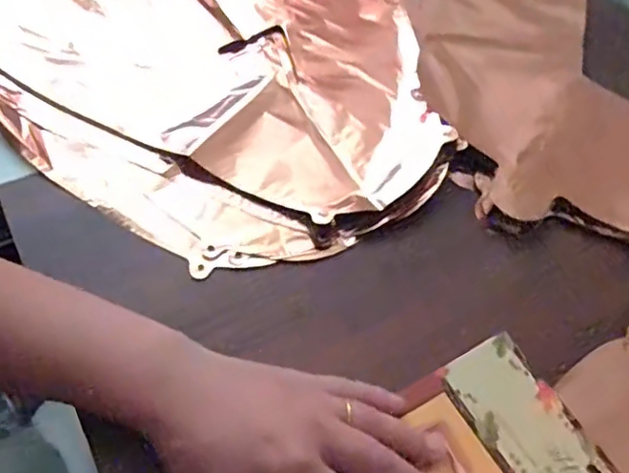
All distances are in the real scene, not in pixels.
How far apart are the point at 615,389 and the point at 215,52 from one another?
367 millimetres

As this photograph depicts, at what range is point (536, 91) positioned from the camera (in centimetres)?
47.8

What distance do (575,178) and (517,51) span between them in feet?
0.423

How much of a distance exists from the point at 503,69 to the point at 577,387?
25.1 centimetres

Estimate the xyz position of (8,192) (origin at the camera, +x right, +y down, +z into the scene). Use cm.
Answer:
(-20.7, -3.0, 39.2)

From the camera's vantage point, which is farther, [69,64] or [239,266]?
[69,64]

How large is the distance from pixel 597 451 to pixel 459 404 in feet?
0.248

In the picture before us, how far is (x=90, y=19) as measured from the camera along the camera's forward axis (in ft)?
1.542

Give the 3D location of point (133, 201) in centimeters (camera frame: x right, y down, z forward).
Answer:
(-12.4, -2.4, 40.3)

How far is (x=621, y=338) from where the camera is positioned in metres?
0.393

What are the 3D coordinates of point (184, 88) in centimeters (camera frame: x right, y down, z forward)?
(-10.5, -11.9, 47.7)

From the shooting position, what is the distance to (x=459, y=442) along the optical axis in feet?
1.132

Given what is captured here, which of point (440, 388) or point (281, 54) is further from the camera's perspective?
point (281, 54)

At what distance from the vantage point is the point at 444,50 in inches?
19.46

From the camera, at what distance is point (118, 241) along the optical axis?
38.6 cm

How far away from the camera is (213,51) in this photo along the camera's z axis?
482 millimetres

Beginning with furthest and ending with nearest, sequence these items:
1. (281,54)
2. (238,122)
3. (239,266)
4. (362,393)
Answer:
(281,54) → (238,122) → (239,266) → (362,393)

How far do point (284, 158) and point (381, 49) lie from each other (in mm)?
164

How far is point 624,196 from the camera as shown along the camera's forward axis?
0.437 m

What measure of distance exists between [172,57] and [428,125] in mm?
210

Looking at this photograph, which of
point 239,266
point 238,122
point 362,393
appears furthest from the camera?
point 238,122

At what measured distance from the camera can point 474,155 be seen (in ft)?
1.456

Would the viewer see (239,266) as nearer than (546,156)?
Yes
